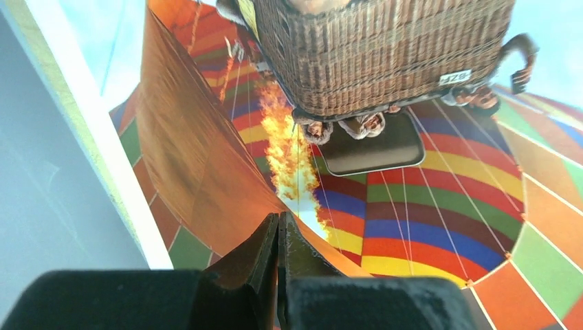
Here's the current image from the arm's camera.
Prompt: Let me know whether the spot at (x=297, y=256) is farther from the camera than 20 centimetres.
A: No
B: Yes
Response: A

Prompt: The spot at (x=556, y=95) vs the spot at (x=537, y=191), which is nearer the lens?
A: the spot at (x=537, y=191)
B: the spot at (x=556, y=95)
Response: B

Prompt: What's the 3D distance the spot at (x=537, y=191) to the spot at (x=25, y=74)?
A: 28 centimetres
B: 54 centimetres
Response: A

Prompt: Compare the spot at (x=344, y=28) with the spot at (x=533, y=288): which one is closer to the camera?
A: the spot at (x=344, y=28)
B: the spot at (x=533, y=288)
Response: A

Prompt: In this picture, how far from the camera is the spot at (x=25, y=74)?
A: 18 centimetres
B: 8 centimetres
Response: A

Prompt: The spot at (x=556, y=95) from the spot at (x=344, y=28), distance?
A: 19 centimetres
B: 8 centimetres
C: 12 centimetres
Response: B

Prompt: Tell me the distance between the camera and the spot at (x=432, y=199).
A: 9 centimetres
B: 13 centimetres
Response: B

